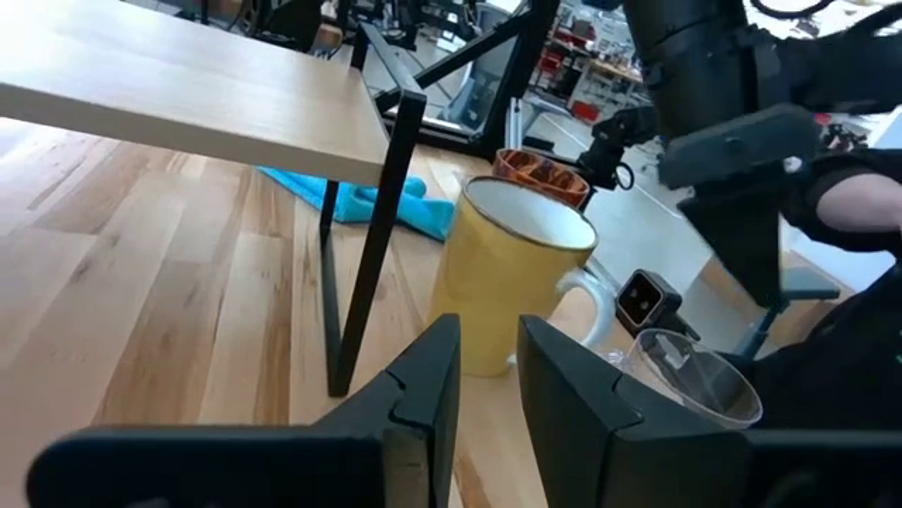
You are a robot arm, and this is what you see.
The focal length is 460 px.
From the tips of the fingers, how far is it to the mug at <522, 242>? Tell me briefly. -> Approximately 16.2 cm.
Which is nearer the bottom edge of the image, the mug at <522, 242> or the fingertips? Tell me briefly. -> The fingertips are nearer the bottom of the image than the mug at <522, 242>.
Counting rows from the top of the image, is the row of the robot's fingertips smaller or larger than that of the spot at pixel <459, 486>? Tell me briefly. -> The row number is smaller for the robot's fingertips.
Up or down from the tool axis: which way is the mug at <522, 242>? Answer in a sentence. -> Move down.
